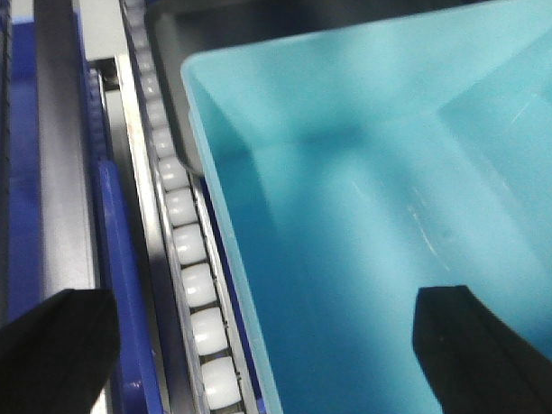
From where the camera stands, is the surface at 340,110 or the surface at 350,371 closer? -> The surface at 350,371.
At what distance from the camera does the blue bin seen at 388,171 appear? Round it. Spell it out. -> Thirty-six centimetres.
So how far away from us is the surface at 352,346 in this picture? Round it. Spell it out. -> Thirty-one centimetres.
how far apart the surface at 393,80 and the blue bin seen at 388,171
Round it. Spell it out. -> Seven centimetres.
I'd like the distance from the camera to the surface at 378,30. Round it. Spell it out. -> Thirty centimetres.
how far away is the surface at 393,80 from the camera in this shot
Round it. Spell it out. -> Thirty-four centimetres.
